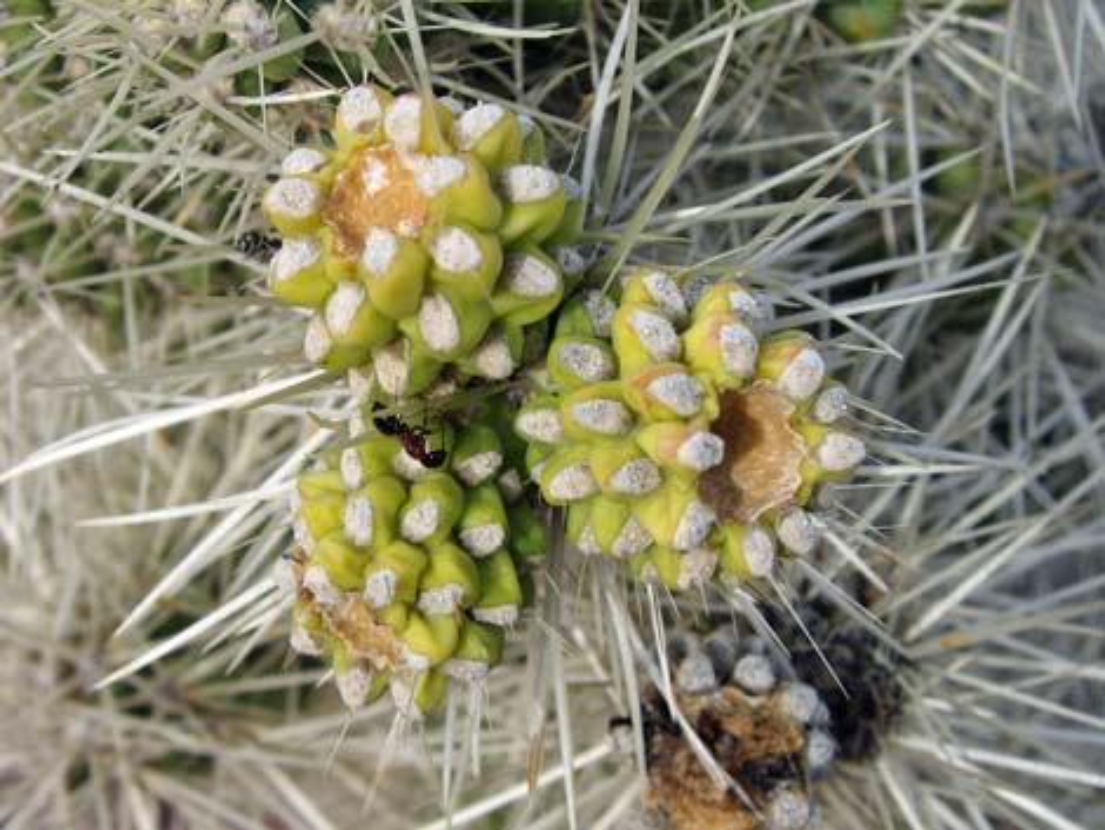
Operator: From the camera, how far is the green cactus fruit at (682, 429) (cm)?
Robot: 18.7 cm
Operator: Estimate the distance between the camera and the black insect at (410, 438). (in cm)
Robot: 20.1 cm
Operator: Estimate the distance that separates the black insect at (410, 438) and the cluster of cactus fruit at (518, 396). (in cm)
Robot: 1.3 cm
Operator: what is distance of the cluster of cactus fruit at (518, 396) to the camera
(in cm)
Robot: 20.8 cm
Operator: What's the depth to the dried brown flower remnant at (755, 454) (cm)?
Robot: 19.3 cm
